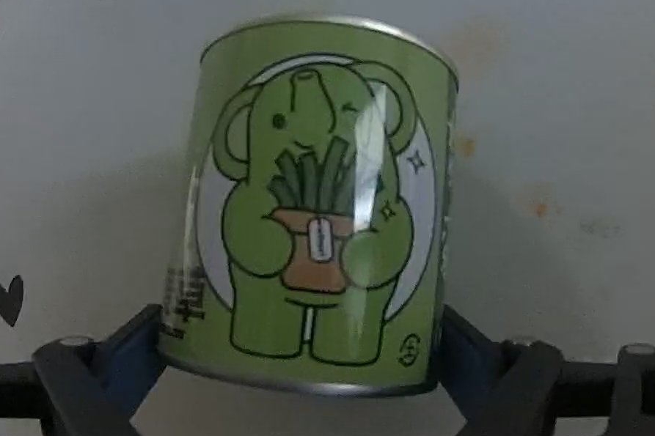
Give a pixel on the green cup, and its distance along the optical axis in cm. Write 'can't see it' for anything that's not in the picture.
Answer:
[317, 204], 9.5 cm
